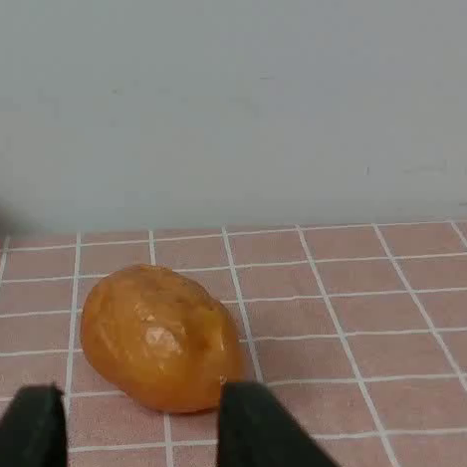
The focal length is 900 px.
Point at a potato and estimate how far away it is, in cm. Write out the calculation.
Location: (156, 327)
Edge pixels: (118, 388), (205, 290)
Size in pixels = √((205 - 118)² + (388 - 290)²) = 131 px
Actual size ≈ 6.2 cm
Distance = focal length · actual size / size in pixels = 900 · 6.2 / 131 = 42.6 cm
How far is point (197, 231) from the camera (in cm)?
61.5
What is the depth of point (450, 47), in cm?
56.0
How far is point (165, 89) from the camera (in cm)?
57.2
